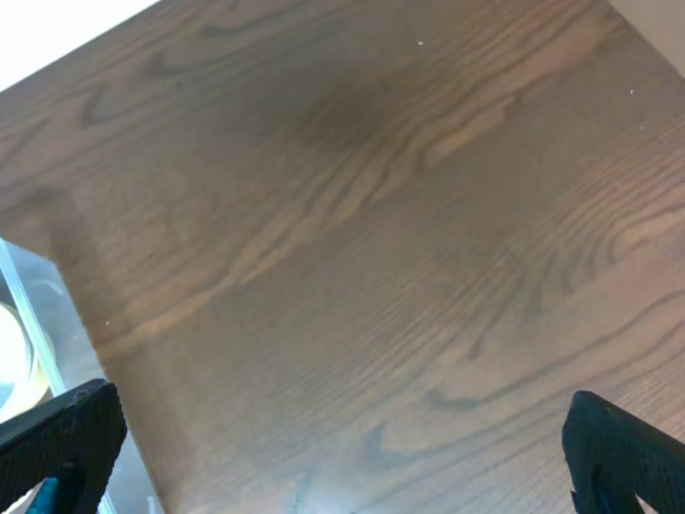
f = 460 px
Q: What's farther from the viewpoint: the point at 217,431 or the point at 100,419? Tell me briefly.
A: The point at 217,431 is the more distant one.
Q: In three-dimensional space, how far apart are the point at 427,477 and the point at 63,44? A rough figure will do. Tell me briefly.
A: I get 60 centimetres.
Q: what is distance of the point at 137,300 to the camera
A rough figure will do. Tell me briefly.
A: The point at 137,300 sits about 46 centimetres away.
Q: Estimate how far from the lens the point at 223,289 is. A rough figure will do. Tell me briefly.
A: 45 centimetres or so.
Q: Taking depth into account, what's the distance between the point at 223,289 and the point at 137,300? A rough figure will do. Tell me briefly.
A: I'd say 9 centimetres.
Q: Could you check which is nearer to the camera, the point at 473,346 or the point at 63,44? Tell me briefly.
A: The point at 473,346, I think.
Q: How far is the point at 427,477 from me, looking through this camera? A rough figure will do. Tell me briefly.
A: Maybe 41 centimetres.
